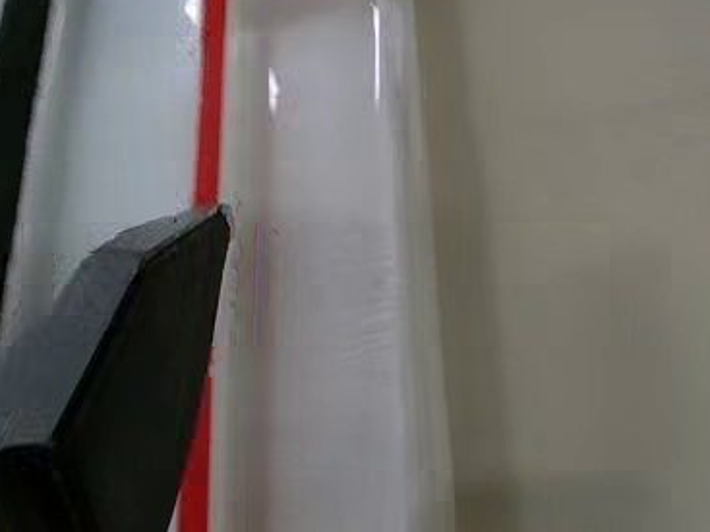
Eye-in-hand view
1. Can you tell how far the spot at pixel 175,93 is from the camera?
16.5 cm
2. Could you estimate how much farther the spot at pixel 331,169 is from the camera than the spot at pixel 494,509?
2.3 cm
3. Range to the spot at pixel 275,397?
13.2 cm
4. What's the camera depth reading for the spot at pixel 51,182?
16.6 cm
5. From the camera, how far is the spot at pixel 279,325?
13.6 cm
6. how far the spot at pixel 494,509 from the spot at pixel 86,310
7.5 cm
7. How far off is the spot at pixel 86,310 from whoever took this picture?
7.4 cm
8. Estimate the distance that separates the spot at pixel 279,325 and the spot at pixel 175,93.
6.1 cm
